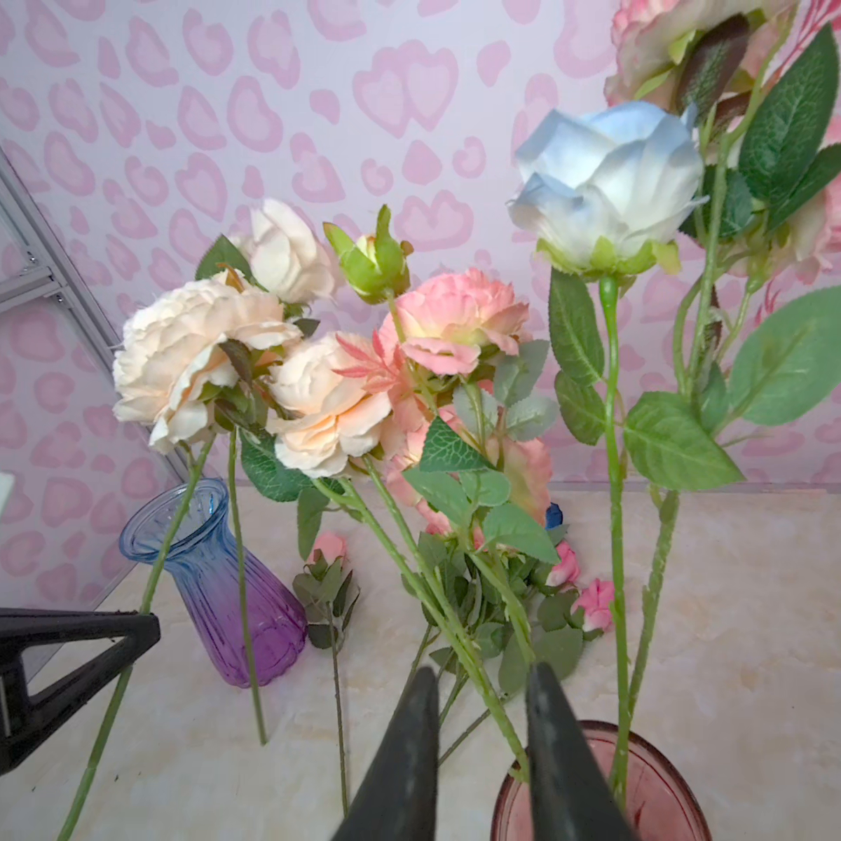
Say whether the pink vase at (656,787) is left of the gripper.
no
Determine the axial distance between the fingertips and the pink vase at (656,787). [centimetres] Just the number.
6.7
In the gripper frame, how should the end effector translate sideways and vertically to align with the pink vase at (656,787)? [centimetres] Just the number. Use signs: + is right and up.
(8.8, -16.4)
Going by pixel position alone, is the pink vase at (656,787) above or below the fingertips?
below
